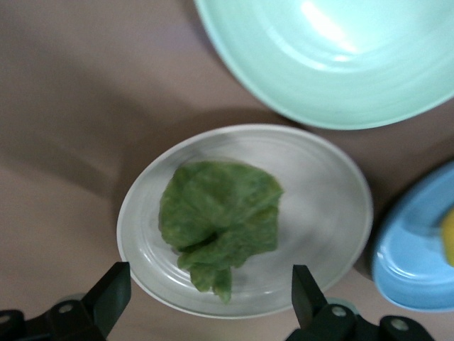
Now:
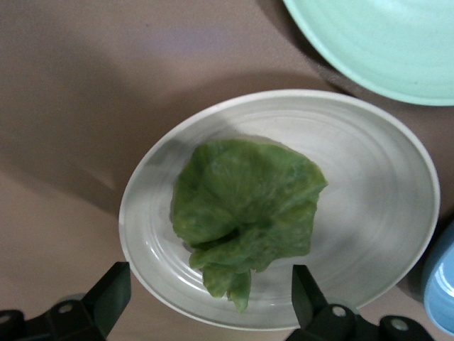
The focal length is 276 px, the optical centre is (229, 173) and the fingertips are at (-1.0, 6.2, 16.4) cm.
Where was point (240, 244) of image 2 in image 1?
[218, 245]
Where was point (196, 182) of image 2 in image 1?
[178, 198]
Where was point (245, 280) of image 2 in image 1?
[227, 276]
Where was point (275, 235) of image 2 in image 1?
[246, 236]
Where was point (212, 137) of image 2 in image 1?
[188, 161]
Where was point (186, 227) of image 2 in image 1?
[172, 235]
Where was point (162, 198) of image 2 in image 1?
[151, 212]
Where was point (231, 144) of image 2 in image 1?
[203, 165]
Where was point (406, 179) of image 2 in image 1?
[345, 185]
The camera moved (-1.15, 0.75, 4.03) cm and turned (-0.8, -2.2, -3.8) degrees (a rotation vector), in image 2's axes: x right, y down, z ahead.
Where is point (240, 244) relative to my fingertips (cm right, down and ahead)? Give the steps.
Same point in image 1: (218, 245)
Lens distortion: small
Without the rotation = (218, 245) rotated by (0.8, 2.2, 3.8) degrees = (224, 240)
Shift in x = 224 - 240 = -16 px
Pixels from centre = 224 - 229 = -5 px
Depth = (focal length × move right - pixels from centre × move ahead) / shift = (276 × (-1.15) - (-5) × 4.03) / (-16) = (-317.4 - (-20.15)) / (-16) = -297.25 / (-16) = 18.6 cm
Right of the camera = (x - centre x) × depth / focal length = (240 - 229) × 18.6 / 276 = 0.7 cm
Down from the camera = (y - centre y) × depth / focal length = (244 - 173) × 18.6 / 276 = 4.8 cm
From the fingertips = (right, down, depth) - fingertips = (0.7, 4.8, 18.6) - (-1.0, 6.2, 16.4) = (1.7, -1.4, 2.2) cm
Would closing now pinch that exact spot? no
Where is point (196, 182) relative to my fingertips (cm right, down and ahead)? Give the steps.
Same point in image 1: (178, 198)
Lens distortion: small
Without the rotation = (178, 198) rotated by (0.8, 2.2, 3.8) degrees = (188, 191)
Shift in y = 191 - 182 = 9 px, too small to triangulate
Estimated depth ≈ 16.6 cm
Right of the camera = (x - centre x) × depth / focal length = (196 - 229) × 16.6 / 276 = -2.0 cm
Down from the camera = (y - centre y) × depth / focal length = (182 - 173) × 16.6 / 276 = 0.5 cm
From the fingertips = (right, down, depth) - fingertips = (-2.0, 0.5, 16.6) - (-1.0, 6.2, 16.4) = (-1.0, -5.7, 0.2) cm
Would closing now pinch that exact spot? no
